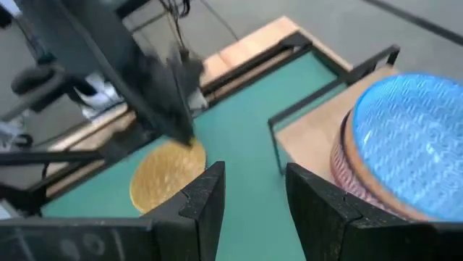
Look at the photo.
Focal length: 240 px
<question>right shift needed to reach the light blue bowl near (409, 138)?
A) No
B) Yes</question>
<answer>B</answer>
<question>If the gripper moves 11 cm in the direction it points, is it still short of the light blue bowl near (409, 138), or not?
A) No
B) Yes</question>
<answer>A</answer>
